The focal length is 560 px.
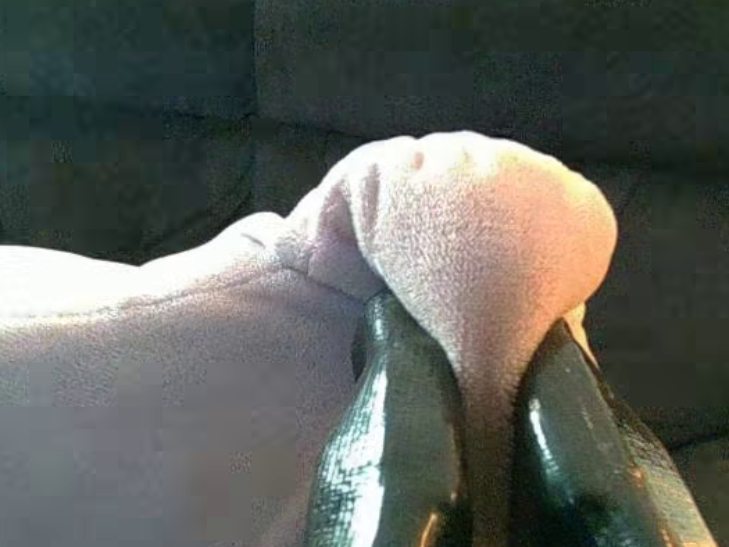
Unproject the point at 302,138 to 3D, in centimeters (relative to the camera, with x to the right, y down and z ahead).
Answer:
(-6.8, -14.8, 62.3)

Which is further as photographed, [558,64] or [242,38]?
[242,38]

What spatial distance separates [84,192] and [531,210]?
76.5cm

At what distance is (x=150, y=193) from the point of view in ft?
2.292

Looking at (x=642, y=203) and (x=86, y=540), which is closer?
(x=86, y=540)

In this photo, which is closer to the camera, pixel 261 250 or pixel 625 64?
pixel 261 250

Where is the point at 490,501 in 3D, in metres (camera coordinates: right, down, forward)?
(0.015, 0.028, 0.067)

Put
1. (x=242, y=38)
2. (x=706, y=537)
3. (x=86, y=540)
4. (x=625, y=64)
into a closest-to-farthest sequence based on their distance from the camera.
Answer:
(x=706, y=537)
(x=86, y=540)
(x=625, y=64)
(x=242, y=38)

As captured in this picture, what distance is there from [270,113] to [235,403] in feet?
1.874

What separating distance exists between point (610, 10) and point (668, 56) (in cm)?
6.0

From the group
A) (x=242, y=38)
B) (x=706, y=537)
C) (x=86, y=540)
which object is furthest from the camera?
(x=242, y=38)

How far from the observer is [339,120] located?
593 mm

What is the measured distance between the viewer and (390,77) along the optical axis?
54.7cm

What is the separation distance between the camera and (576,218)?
0.243 feet

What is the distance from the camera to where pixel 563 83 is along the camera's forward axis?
482 millimetres

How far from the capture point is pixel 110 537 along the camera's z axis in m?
0.096

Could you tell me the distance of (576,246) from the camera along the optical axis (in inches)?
2.86

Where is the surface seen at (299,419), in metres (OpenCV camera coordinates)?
(-0.012, 0.027, 0.103)

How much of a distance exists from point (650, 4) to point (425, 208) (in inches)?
18.59

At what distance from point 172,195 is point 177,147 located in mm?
56

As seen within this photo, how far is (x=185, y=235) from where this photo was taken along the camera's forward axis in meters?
0.691

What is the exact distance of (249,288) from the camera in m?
0.109

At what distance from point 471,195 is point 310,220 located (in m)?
0.039
